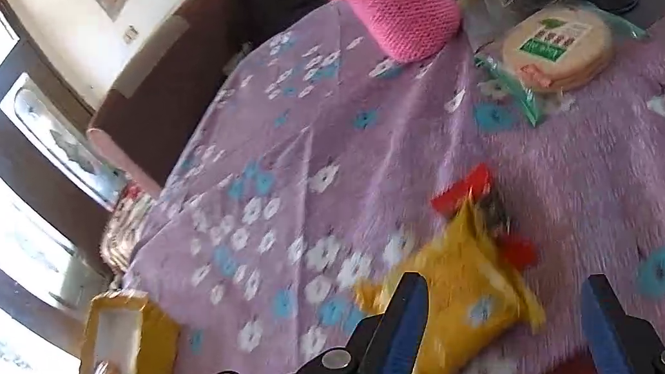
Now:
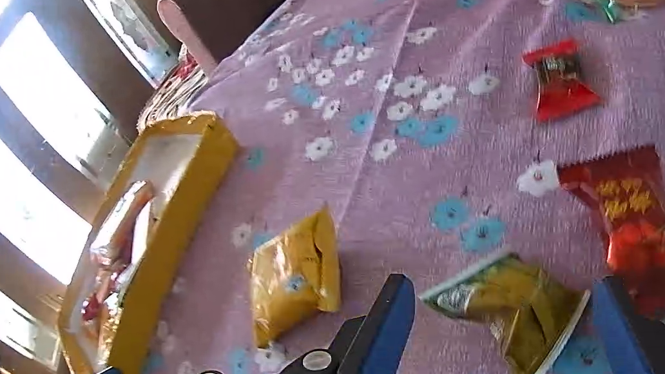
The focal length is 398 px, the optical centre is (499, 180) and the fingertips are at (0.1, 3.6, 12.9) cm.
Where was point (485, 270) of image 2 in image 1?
out of view
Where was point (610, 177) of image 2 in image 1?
out of view
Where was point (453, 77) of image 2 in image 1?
[364, 239]
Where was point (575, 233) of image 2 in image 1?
out of view
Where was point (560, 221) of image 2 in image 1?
out of view
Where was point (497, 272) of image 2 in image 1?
out of view
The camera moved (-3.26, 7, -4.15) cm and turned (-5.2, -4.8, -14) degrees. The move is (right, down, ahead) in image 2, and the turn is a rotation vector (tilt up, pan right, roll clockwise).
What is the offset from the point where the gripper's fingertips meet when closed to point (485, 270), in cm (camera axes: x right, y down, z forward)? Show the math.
Same point in image 1: out of view, so can't triangulate
Estimated depth ≈ 15.8 cm
Right of the camera = (x - centre x) · depth / focal length = (485 - 499) · 15.8 / 398 = -0.6 cm
Down from the camera = (y - centre y) · depth / focal length = (270 - 180) · 15.8 / 398 = 3.6 cm
From the fingertips = (right, down, depth) - fingertips = (-0.6, 3.6, 15.8) - (0.1, 3.6, 12.9) = (-0.7, 0.0, 2.9) cm
If I closed now, would that point be between the fingertips? no
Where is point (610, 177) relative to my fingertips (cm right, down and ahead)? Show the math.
Same point in image 1: out of view, so can't triangulate
Estimated depth ≈ 16.8 cm
Right of the camera = (x - centre x) · depth / focal length = (610 - 499) · 16.8 / 398 = 4.7 cm
Down from the camera = (y - centre y) · depth / focal length = (177 - 180) · 16.8 / 398 = -0.1 cm
From the fingertips = (right, down, depth) - fingertips = (4.7, -0.1, 16.8) - (0.1, 3.6, 12.9) = (4.6, -3.7, 3.9) cm
If I closed now, would that point be between the fingertips? no
